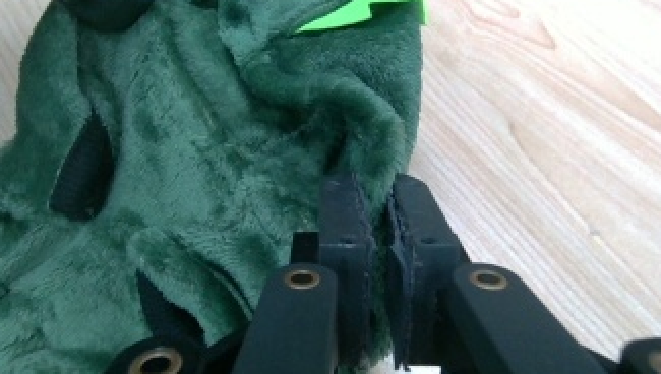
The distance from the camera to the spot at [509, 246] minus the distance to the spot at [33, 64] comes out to 3.5 cm.
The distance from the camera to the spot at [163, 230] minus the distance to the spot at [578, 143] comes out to -7.0 cm.
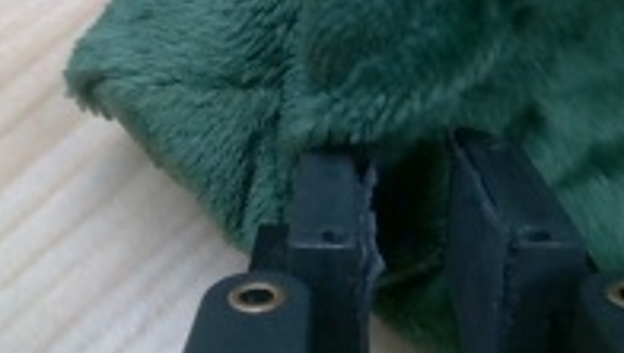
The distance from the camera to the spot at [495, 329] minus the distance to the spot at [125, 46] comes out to -2.3 cm.
